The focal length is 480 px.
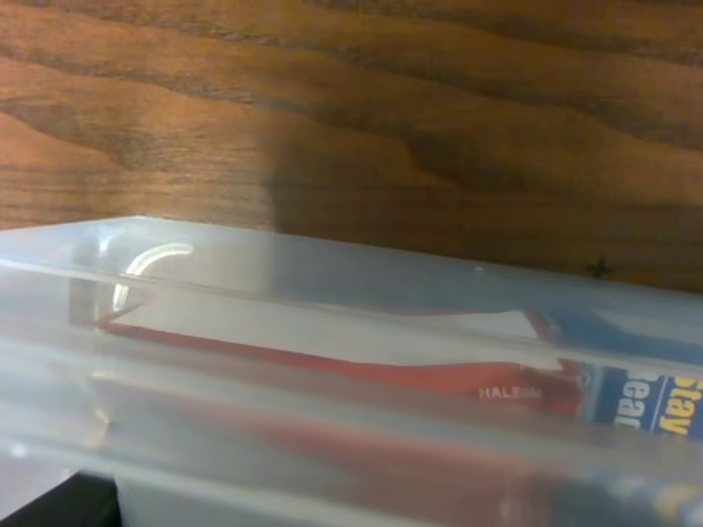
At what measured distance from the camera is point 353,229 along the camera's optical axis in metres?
0.124

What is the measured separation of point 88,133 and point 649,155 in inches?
5.64

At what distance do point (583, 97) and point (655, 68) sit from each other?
0.016m

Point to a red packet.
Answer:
[350,359]

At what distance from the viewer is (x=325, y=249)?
0.125m

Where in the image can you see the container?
(320, 286)

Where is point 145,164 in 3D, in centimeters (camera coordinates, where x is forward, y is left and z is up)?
(12.8, 5.6, 2.7)

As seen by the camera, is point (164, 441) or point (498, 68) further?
point (498, 68)

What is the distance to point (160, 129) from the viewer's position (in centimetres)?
12.5

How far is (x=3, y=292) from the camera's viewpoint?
5.36 inches

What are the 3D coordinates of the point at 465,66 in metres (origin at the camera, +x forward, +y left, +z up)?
(0.113, -0.027, 0.047)

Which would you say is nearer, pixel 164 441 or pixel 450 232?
pixel 164 441

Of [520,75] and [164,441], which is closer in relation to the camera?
[164,441]

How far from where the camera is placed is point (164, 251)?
0.427 feet

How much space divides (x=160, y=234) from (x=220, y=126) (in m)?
0.034

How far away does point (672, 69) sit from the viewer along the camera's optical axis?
0.107 m

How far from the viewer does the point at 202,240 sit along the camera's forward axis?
0.422 ft

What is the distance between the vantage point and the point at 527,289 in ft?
0.394

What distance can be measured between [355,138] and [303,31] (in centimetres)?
2.9
